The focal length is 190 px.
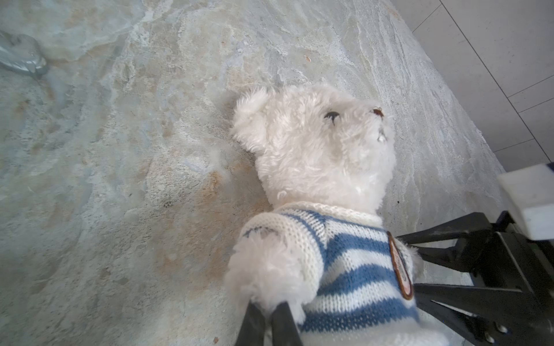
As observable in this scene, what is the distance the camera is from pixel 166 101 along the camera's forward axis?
18.8 centimetres

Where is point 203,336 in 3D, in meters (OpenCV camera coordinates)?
(-0.049, 0.110, 0.149)

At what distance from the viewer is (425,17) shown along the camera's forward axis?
45.2 centimetres

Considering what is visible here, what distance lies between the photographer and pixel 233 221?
18.1 cm

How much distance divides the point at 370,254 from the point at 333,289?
0.033 metres

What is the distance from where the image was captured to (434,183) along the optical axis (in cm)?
31.2

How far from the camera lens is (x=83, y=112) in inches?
6.31

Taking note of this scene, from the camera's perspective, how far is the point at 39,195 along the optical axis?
0.448ft

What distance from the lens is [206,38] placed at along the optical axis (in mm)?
225

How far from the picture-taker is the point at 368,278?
4.22 inches

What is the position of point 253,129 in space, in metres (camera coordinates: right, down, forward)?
(-0.012, -0.044, 0.168)

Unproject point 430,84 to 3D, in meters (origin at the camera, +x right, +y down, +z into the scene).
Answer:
(0.336, -0.192, 0.398)

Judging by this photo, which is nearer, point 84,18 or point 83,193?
point 83,193

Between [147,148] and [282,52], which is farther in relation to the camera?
[282,52]

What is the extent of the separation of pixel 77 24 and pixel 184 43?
90 millimetres

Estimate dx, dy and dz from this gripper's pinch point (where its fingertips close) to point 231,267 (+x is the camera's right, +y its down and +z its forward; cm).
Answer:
(-1.7, -1.3, 0.0)

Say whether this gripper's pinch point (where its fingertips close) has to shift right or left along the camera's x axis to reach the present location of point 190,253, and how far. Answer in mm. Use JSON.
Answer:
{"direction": "left", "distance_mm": 63}

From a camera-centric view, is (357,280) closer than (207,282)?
Yes

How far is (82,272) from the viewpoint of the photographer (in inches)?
5.28

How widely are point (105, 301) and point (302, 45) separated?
0.348 metres

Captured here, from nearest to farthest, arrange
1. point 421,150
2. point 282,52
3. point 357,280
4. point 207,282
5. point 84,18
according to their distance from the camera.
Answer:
point 357,280, point 207,282, point 84,18, point 282,52, point 421,150

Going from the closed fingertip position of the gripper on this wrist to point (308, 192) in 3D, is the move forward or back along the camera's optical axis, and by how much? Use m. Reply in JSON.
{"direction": "forward", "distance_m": 0.044}

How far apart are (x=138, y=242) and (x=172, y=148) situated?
7.9cm

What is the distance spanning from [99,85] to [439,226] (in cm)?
33.7

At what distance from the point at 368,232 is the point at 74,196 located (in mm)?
210

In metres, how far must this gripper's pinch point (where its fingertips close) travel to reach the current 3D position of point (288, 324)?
0.029

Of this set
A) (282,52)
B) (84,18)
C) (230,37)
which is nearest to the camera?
(84,18)
